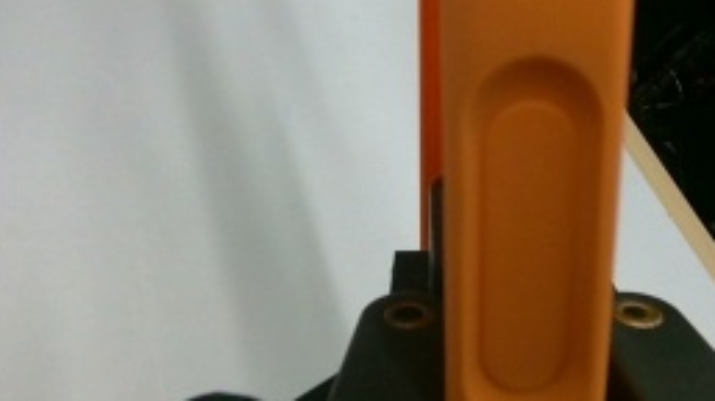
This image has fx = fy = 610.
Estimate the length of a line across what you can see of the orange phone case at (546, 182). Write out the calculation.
True size ≈ 1.3 cm
Edge pixels: (446, 182), (616, 182)
Apparent size = 616 - 446 = 170 px
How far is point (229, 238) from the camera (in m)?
0.229
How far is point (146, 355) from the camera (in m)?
0.187
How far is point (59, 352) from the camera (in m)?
0.174
